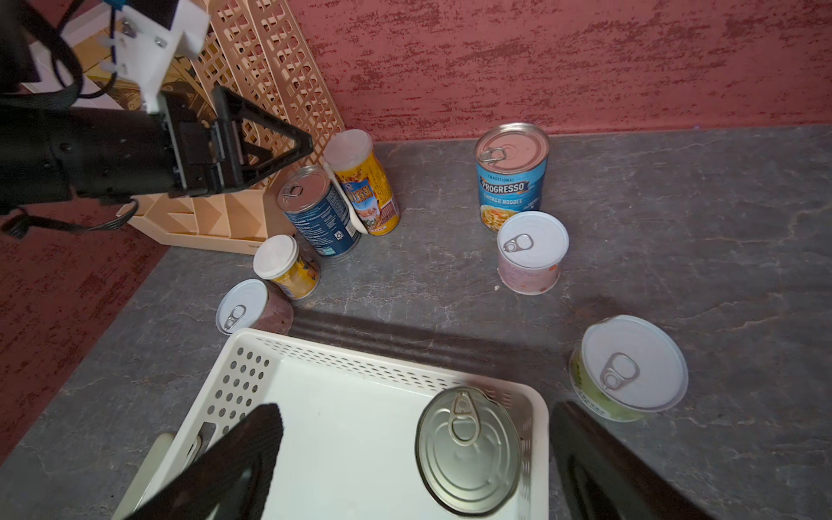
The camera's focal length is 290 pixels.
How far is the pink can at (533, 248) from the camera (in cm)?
32.5
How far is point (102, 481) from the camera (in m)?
0.37
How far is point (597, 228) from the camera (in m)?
0.39
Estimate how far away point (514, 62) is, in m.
0.46
